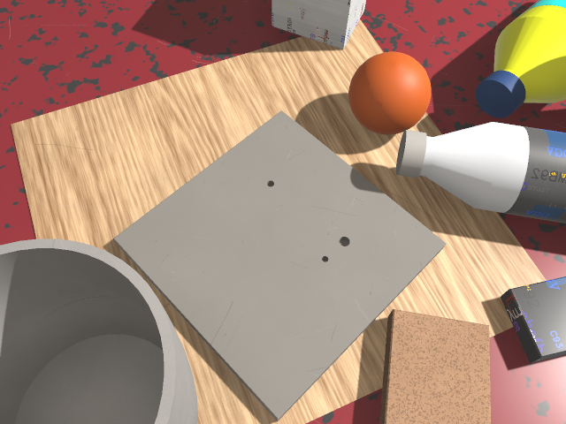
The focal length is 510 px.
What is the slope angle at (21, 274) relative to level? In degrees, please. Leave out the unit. 89
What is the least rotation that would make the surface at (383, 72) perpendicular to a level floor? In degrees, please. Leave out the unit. 68
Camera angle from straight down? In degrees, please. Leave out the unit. 28
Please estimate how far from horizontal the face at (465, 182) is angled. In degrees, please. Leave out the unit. 71
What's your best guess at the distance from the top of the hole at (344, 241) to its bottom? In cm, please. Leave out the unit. 0.5
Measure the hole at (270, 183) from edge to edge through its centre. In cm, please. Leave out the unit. 0.5
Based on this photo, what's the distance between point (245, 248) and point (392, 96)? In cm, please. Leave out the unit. 13.7
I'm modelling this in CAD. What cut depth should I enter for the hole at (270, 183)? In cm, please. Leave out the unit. 0.5
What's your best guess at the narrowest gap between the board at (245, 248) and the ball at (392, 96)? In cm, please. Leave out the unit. 2.8
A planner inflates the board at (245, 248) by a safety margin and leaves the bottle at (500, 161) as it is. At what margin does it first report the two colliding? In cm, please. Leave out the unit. 1.5
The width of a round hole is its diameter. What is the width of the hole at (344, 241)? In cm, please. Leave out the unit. 0.7
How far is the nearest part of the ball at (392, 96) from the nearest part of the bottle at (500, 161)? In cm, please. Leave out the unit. 0.7
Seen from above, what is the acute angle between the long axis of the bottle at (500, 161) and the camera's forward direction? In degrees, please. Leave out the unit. 81
